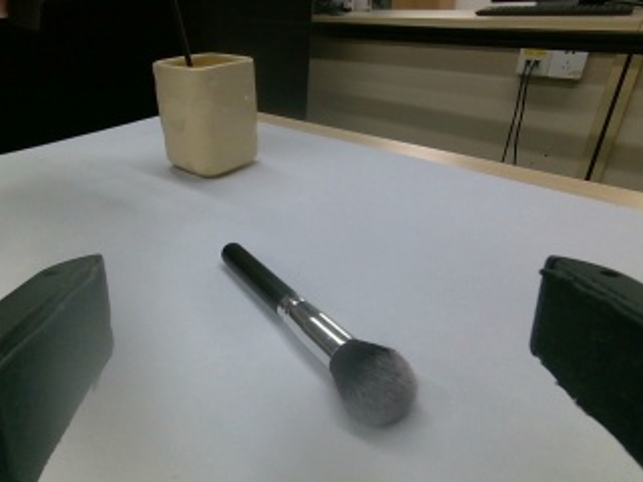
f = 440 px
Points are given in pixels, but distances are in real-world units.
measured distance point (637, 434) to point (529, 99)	148 cm
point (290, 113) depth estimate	152 cm
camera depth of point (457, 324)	25 cm
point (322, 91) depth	175 cm
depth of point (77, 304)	7 cm
